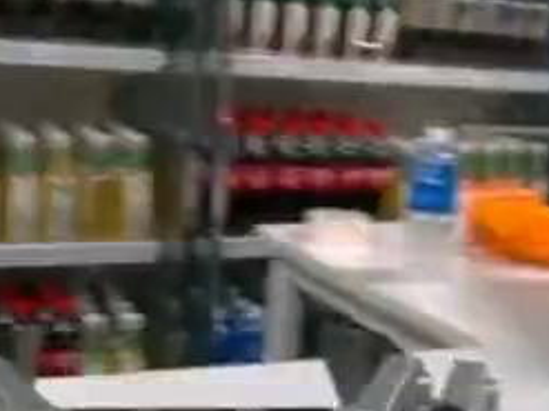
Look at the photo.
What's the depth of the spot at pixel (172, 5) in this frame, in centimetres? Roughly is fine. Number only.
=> 133
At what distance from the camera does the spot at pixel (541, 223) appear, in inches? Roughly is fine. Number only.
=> 48
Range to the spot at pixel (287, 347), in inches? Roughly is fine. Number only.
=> 53
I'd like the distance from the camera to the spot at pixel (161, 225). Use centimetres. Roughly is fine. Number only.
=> 138
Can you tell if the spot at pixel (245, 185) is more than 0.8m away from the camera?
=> yes
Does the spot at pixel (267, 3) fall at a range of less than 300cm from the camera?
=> yes
